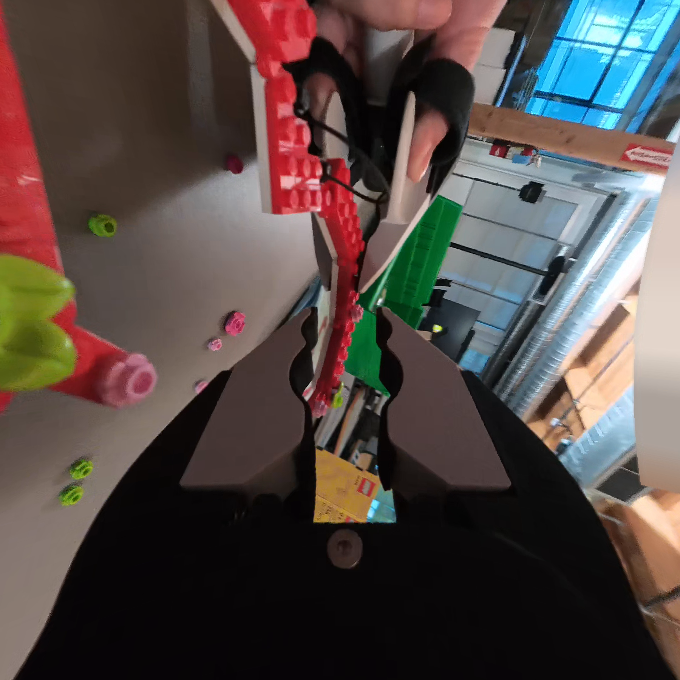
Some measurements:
1. Camera-to-lime leaf seen at <24, 323> range? Use millimeters. Reply in plain English.
The image puts the lime leaf seen at <24, 323> at a depth of 30 millimetres.
2. How much distance lies between the lime leaf seen at <24, 323> and the pink flower seen at <132, 379>, point to point? Use millimeters. Reply in plain English.
The distance of the lime leaf seen at <24, 323> from the pink flower seen at <132, 379> is about 15 millimetres.
3. Say the depth of the pink flower seen at <132, 379>. Use millimeters. Reply in plain English.
The scene depth at the pink flower seen at <132, 379> is 44 millimetres.
4. Determine whether pixel <600, 285> is positioned at a distance of less than 1900 millimetres from the camera. True or false?
False.
